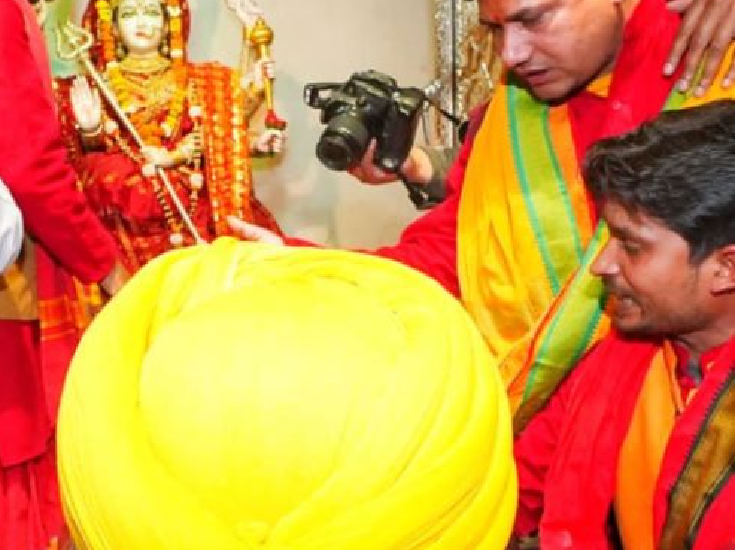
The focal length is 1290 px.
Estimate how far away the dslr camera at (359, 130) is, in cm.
243.3
